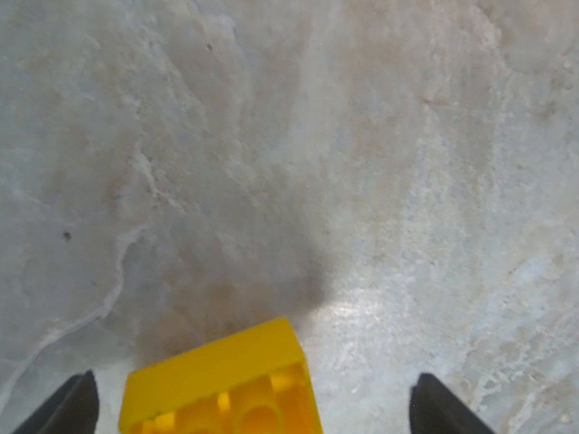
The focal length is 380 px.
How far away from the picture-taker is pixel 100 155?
9.6cm

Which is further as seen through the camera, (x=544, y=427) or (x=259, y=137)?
(x=544, y=427)

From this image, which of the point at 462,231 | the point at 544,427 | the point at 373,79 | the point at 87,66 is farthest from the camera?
the point at 544,427

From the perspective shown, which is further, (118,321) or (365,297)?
(365,297)

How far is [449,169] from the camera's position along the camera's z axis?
0.13m

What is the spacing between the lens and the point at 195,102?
100 mm

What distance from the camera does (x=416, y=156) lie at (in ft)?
0.40

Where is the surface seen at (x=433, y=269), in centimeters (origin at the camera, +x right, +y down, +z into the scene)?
(4.7, 1.6, 13.5)

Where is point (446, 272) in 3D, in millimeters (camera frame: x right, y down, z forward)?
(52, 17, 136)

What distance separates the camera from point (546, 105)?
0.13 m

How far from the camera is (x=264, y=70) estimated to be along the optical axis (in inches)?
4.04

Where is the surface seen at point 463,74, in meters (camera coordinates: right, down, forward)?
(0.054, -0.042, 0.120)

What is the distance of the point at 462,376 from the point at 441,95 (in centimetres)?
9.4

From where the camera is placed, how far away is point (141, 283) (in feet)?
0.35

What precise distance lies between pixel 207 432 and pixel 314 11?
0.363ft

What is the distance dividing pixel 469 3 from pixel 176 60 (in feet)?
0.29

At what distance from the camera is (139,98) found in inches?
3.75

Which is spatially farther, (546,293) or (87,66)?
(546,293)

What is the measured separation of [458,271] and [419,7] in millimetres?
81

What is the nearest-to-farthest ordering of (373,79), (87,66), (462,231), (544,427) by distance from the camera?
(87,66), (373,79), (462,231), (544,427)

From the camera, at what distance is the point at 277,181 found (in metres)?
0.11

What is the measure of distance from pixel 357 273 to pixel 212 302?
0.05m

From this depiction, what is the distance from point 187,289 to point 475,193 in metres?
0.10
